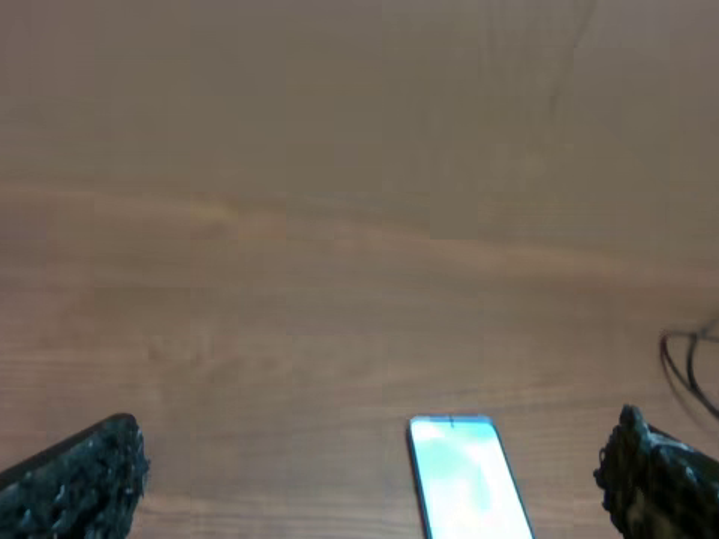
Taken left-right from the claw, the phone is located 6.3 cm to the right.
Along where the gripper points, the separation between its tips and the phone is 17.0 cm.
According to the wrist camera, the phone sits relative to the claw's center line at 23.1 cm down.
